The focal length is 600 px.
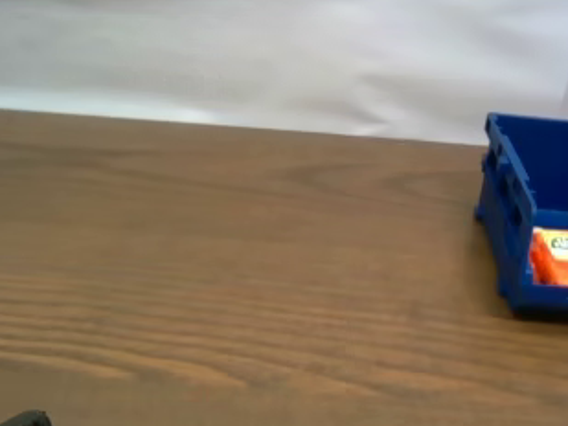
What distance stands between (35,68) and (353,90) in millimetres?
325

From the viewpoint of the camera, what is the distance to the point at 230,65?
1.969ft

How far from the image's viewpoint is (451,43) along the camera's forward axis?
552 mm

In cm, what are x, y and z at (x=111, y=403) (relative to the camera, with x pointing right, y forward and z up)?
(-8.9, 31.2, -9.8)

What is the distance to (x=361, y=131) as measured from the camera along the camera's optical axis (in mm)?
610

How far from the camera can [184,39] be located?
1.954 ft

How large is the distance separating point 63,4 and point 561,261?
50.8 centimetres

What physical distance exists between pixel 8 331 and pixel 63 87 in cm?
35.0

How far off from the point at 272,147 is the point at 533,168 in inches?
9.60

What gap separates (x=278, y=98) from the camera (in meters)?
0.607

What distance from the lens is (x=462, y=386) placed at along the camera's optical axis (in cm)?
32.2

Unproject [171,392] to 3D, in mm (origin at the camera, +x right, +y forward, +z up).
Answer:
(-59, 319, -96)

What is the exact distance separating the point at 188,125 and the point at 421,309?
34.4 centimetres

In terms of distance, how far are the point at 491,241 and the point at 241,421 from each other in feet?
0.770

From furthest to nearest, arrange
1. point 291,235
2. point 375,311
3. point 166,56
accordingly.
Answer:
point 166,56, point 291,235, point 375,311

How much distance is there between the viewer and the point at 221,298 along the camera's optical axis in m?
0.387

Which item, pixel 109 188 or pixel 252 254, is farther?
pixel 109 188

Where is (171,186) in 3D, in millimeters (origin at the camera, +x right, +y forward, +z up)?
(-93, 515, 22)

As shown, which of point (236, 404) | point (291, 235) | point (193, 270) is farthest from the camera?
point (291, 235)

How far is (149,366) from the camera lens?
1.101 feet

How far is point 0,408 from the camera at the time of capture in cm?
30.9

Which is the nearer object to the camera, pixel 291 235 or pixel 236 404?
pixel 236 404

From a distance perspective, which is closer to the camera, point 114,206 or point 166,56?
point 114,206
